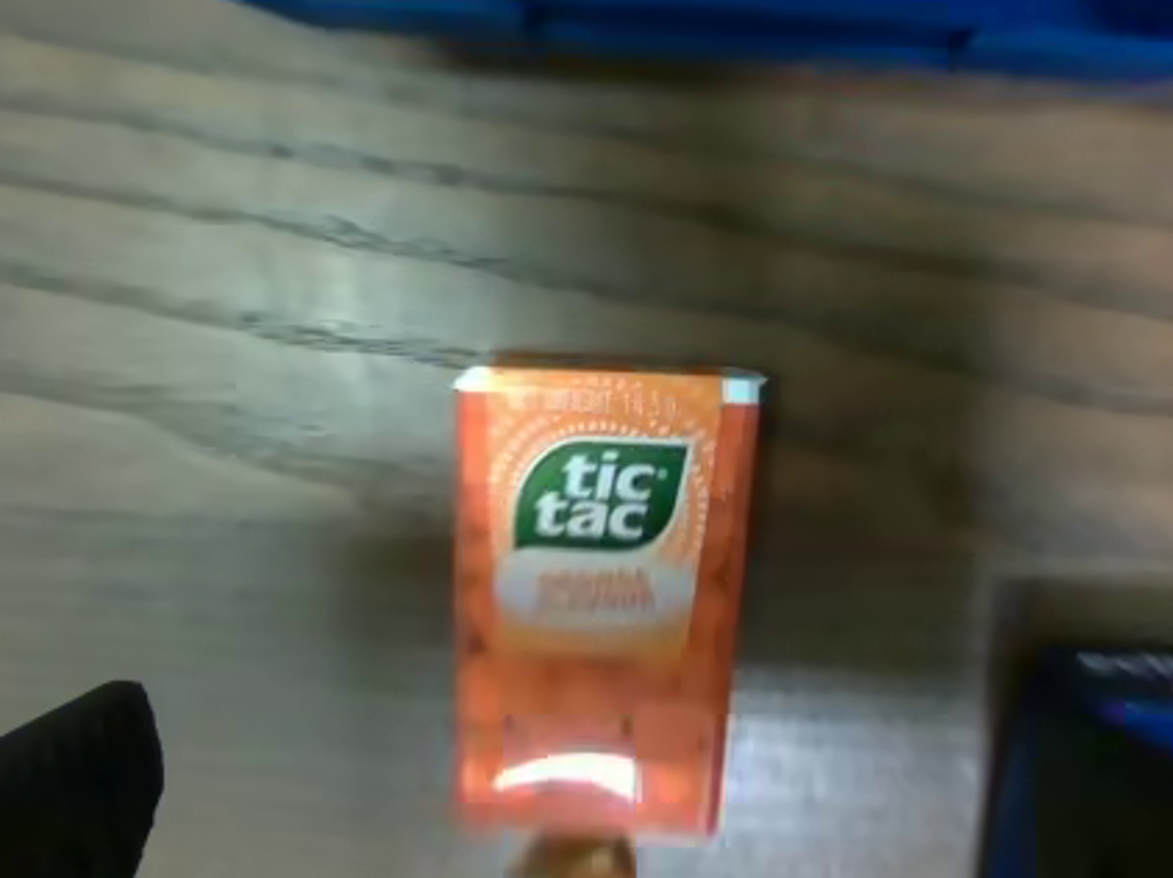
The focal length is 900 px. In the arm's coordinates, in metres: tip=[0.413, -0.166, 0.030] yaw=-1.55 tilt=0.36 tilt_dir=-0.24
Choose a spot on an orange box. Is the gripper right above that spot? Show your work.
Orange box: at (607, 451)
Going straight down, the gripper lands at: (569, 665)
Error right in the picture ≈ 0.005 m
Error up in the picture ≈ 0.029 m
Picture right, in the arm's axes = (cos(yaw), sin(yaw)) = (cos(-1.55), sin(-1.55)) = (0.021, -1.000)
Picture up, in the arm's axes = (-sin(yaw), cos(yaw)) = (1.000, 0.021)
Move = error right × picture right + error up × picture up = 0.005 × (0.021, -1.000) + 0.029 × (1.000, 0.021) = (0.029, -0.004) m
New position = tip + move = (0.413, -0.166) + (0.029, -0.004) = (0.442, -0.170) m
Distance to move = √(0.029² + (-0.004)²) = 0.029 m
Lined up (within 0.02 m)? 0.029 ≥ 0.02, so no
